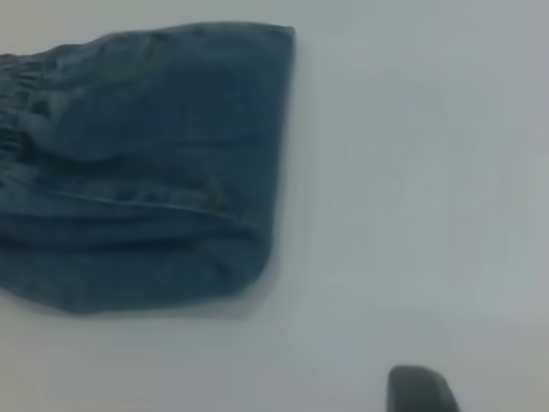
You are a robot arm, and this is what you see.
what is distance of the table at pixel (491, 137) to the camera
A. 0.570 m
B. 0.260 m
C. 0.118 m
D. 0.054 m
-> A
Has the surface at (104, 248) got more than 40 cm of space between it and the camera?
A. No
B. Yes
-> B
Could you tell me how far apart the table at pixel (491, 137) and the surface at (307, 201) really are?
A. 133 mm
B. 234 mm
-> A
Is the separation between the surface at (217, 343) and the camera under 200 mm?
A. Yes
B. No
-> B
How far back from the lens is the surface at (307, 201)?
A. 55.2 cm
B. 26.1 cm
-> A
